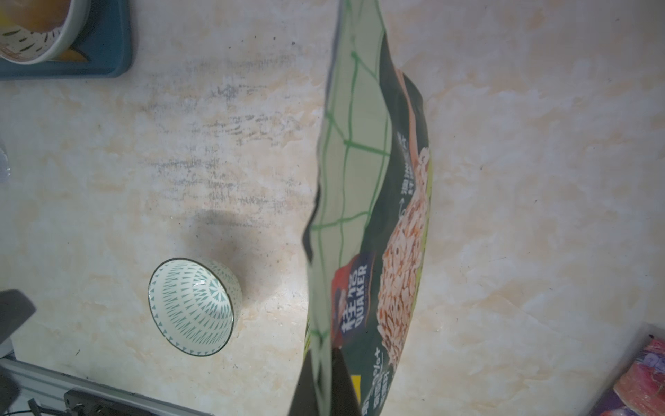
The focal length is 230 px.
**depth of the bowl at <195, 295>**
30.7 centimetres

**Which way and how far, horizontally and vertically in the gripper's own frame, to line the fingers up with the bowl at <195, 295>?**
left by 17.9 centimetres / down by 13.3 centimetres

